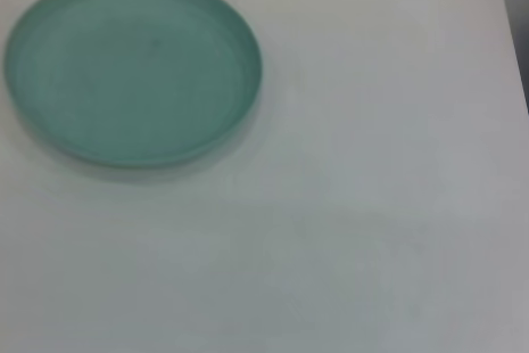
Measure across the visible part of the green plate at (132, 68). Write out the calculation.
Real size ≈ 20.3 cm
Opposite edges: (3, 70), (261, 70)
Size in pixels = 261 - 3 = 258 px
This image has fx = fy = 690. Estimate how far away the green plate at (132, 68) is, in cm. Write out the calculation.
Depth = focal length * real size / size in pixels = 690 * 20.3 / 258 = 54.3 cm
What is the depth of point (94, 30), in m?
0.580
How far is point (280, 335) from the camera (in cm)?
45.7
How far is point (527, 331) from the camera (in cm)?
47.0
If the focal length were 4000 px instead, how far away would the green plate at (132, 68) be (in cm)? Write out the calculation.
Depth = focal length * real size / size in pixels = 4000 * 20.3 / 258 = 314.7 cm
